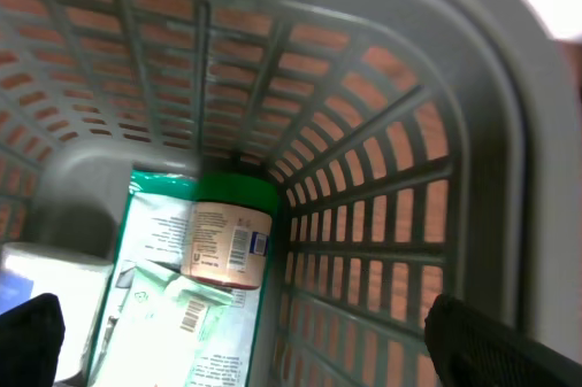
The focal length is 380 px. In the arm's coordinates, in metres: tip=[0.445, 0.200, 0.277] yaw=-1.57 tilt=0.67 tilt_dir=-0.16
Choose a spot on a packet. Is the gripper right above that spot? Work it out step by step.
Packet: pixel (148, 308)
Where the gripper would land: (209, 278)
Error right in the picture ~ -0.047 m
Error up in the picture ~ -0.027 m
Picture right, in the arm's axes = (cos(yaw), sin(yaw)) = (cos(-1.57), sin(-1.57)) = (0.001, -1.000)
Picture up, in the arm's axes = (-sin(yaw), cos(yaw)) = (1.000, 0.001)
Move = error right * picture right + error up * picture up = -0.047 * (0.001, -1.000) + (-0.027) * (1.000, 0.001) = (-0.027, 0.047) m
New position = tip + move = (0.445, 0.200) + (-0.027, 0.047) = (0.418, 0.247) m
Distance to move = sqrt((-0.027)**2 + 0.047**2) = 0.054 m
Lined up (within 0.02 m)? 0.054 >= 0.02, so no
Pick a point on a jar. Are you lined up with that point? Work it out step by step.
Jar: pixel (231, 246)
Where the gripper would land: (209, 278)
Error right in the picture ~ 0.015 m
Error up in the picture ~ 0.023 m
Picture right, in the arm's axes = (cos(yaw), sin(yaw)) = (cos(-1.57), sin(-1.57)) = (0.001, -1.000)
Picture up, in the arm's axes = (-sin(yaw), cos(yaw)) = (1.000, 0.001)
Move = error right * picture right + error up * picture up = 0.015 * (0.001, -1.000) + 0.023 * (1.000, 0.001) = (0.023, -0.015) m
New position = tip + move = (0.445, 0.200) + (0.023, -0.015) = (0.468, 0.185) m
Distance to move = sqrt(0.023**2 + (-0.015)**2) = 0.027 m
Lined up (within 0.02 m)? 0.027 >= 0.02, so no
